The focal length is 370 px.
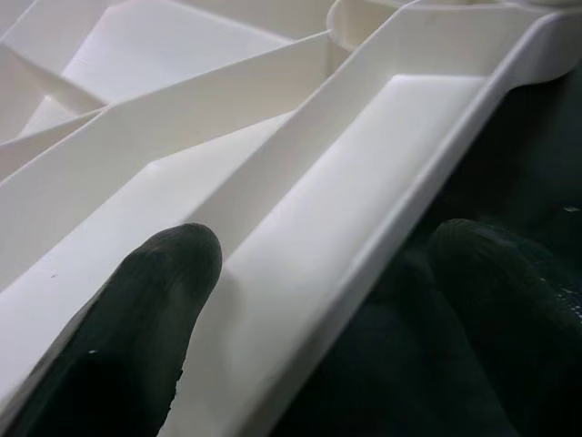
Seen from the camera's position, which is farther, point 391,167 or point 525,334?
point 391,167

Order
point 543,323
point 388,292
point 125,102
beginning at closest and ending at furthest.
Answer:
point 543,323 → point 388,292 → point 125,102

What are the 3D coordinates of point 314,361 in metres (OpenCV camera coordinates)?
(0.005, 0.038, 0.098)

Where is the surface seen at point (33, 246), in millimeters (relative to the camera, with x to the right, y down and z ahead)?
(-102, 11, 142)

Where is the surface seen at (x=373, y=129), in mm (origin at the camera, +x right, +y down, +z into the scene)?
(33, -38, 160)

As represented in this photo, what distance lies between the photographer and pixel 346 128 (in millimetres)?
161

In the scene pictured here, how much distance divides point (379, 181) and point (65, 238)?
12.7 cm

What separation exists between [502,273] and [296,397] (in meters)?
0.058

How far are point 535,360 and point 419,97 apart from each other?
0.124 m

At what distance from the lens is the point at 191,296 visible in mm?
80

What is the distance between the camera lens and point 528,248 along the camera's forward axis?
0.238ft

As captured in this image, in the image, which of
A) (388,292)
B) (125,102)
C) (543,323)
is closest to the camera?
(543,323)

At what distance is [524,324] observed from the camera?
0.065 m

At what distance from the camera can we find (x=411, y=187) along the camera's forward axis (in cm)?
12.0

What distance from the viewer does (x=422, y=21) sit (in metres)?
0.153

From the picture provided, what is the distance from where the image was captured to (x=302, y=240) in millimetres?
131

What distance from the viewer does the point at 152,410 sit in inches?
2.50

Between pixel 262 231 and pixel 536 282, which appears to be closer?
pixel 536 282

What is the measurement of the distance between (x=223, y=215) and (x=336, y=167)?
5.2cm

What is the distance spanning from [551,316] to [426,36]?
0.436 feet

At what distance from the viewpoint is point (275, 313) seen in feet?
0.361

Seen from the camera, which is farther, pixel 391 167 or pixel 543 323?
pixel 391 167

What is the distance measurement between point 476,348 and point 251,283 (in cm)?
6.9
